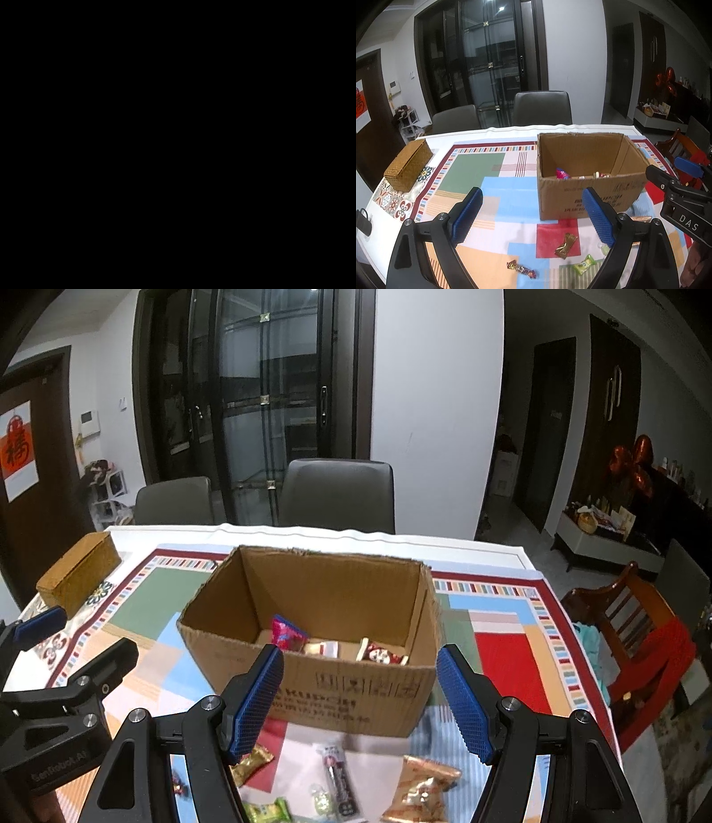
camera to the green candy near (584, 264) distance pls
In inches, please. Format: JSON Answer: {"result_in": 7.5}
The red twisted candy near (521, 269) is how far from the camera? In inches, please. Format: JSON Answer: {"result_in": 7.6}
Depth of the spot at (526, 44) from the viewer? In inches, please. Format: JSON Answer: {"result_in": 40.8}
What's the spatial distance between the spot at (420, 203) and the green candy near (584, 264)? In inches, please. Format: JSON Answer: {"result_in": 19.9}
Could you work out the distance between the red twisted candy near (521, 269) and the open cardboard box near (562, 198)? In inches, please. Format: JSON Answer: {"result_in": 6.6}
Can you estimate how far the spot at (468, 190) is from the gold candy near (566, 242)? In inches, please. Format: JSON Answer: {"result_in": 12.5}
How much extra distance from the camera does the spot at (420, 203) have compared with the open cardboard box near (562, 198)? In inches, please. Format: JSON Answer: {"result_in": 3.8}
What's the range from the camera to the gold candy near (566, 242)? In inches, please. Format: JSON Answer: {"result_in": 9.4}
